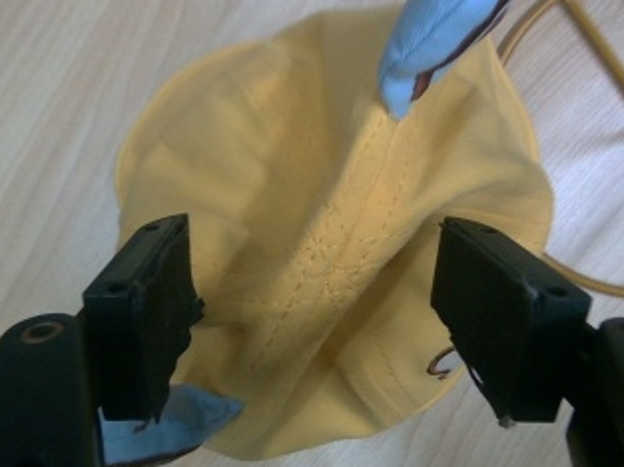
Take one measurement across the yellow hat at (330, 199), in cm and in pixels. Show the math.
Physical size: about 14.0 cm
Edge pixels: (268, 38), (414, 414)
Size in the image = sqrt((414 - 268)^2 + (414 - 38)^2) = 403 px
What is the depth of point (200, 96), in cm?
15.0
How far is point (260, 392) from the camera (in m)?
0.099
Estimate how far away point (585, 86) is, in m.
0.204
